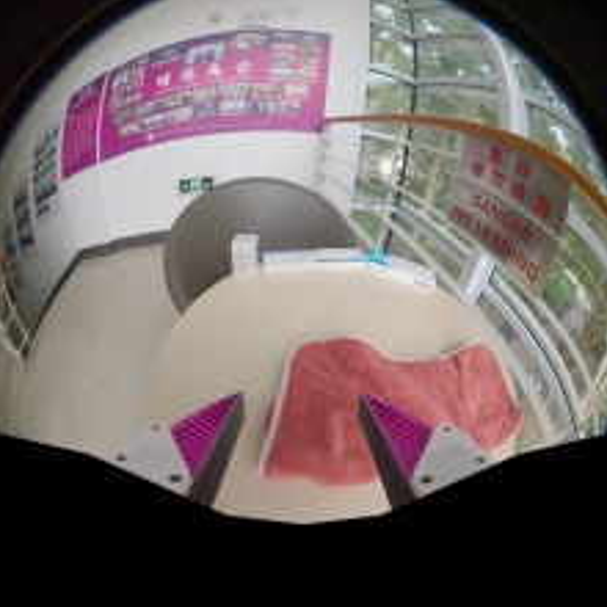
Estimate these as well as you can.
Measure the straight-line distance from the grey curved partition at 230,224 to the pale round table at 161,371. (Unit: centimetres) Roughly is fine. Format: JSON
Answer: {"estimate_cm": 83}
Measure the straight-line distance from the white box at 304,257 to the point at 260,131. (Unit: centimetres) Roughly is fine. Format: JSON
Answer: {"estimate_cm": 184}
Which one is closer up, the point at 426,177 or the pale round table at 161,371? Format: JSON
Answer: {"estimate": "pale round table at 161,371"}
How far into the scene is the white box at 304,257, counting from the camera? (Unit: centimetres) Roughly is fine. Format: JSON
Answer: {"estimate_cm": 49}
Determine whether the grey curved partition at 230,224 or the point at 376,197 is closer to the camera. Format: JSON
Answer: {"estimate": "grey curved partition at 230,224"}
